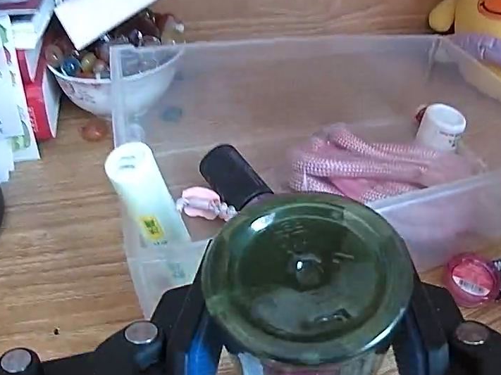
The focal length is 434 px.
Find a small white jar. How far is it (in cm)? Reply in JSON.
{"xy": [439, 125], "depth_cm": 27.2}
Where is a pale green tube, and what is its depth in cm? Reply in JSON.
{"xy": [141, 191], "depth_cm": 12.2}
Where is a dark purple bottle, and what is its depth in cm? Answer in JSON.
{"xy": [233, 173], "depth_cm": 24.0}
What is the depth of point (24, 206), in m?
0.229
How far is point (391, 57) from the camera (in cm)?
33.0
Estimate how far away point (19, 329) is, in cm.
16.6
